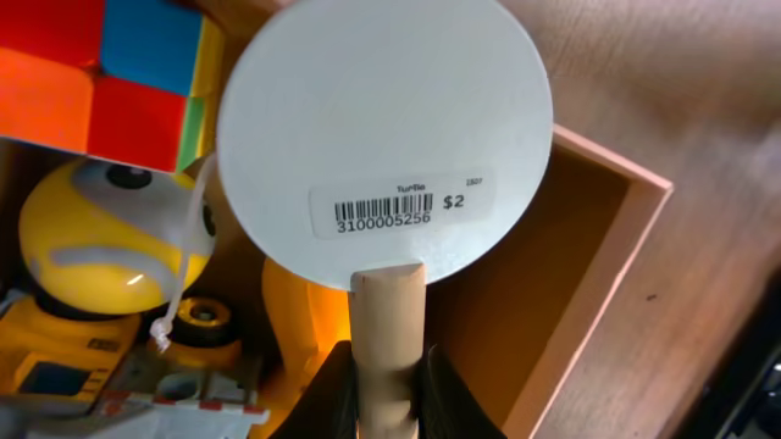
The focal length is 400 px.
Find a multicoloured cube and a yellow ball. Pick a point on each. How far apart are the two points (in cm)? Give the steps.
Multicoloured cube: at (110, 61), depth ~ 11.1 cm
Yellow ball: at (104, 211), depth ~ 12.1 cm
Gap in the image plane ~ 4.3 cm
Depth gap = 12.1 - 11.1 = 1.0 cm
Total distance = sqrt(gap in the image plane**2 + depth gap**2) = sqrt(4.3**2 + 1.0**2) = 4.4 cm
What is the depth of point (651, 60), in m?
0.208
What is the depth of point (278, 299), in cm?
14.5
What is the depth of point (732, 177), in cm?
24.8
